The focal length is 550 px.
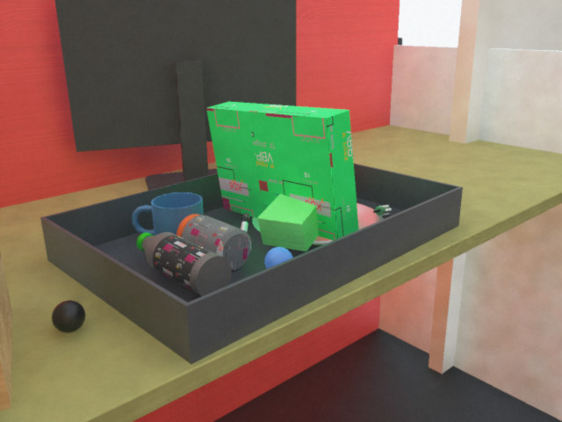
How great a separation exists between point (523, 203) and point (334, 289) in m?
0.560

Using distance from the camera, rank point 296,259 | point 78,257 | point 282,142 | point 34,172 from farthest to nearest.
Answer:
1. point 34,172
2. point 282,142
3. point 78,257
4. point 296,259

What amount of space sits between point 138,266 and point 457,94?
1158 millimetres

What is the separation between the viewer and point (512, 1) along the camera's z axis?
162.4 cm

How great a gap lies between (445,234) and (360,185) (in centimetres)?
23.7

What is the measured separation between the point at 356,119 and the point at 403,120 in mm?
191

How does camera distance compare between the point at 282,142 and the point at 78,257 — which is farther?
the point at 282,142

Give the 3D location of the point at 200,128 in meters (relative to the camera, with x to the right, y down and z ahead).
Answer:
(-0.179, -0.183, 1.218)

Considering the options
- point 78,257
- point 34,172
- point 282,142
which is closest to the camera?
point 78,257

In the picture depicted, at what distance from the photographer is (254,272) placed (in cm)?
83.2

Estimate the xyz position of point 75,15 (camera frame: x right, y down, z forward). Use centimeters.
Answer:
(-41.3, -39.2, 109.6)

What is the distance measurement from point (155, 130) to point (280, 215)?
1.589 feet

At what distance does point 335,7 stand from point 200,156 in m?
0.710

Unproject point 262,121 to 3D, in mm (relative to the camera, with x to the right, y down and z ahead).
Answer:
(-31, -147, 899)

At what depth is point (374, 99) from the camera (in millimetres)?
1849

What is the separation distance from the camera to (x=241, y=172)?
98.7 centimetres

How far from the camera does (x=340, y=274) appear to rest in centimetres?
78.3

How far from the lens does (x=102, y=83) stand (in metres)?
1.152

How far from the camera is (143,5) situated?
1128 millimetres

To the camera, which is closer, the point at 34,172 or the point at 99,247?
the point at 99,247

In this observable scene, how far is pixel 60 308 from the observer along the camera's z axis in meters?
0.670

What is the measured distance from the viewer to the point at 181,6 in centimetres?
115.1

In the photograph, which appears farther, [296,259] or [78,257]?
[78,257]
